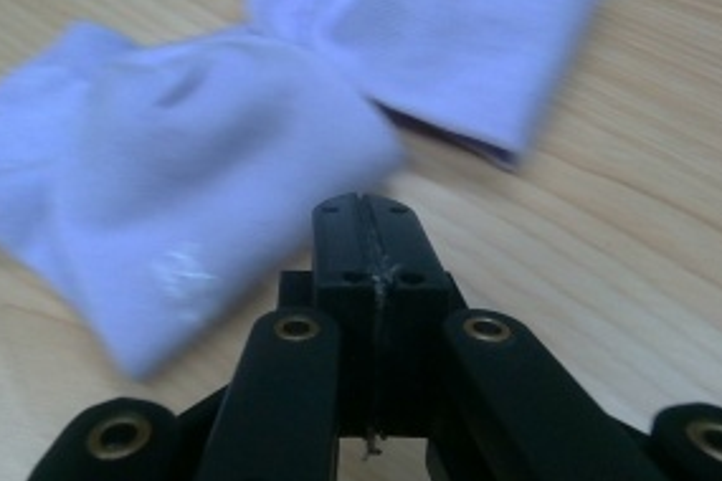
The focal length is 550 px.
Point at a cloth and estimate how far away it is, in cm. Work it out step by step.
Pixel: (140, 163)
Edge pixels: (29, 265), (292, 46)
Size in pixels = √((292 − 29)² + (265 − 46)²) = 342 px
Real size ≈ 8.7 cm
Distance from the camera = focal length × real size / size in pixels = 550 × 8.7 / 342 = 14.0 cm
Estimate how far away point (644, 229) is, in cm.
14.0
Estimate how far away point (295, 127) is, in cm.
12.9
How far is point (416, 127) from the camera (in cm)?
15.7
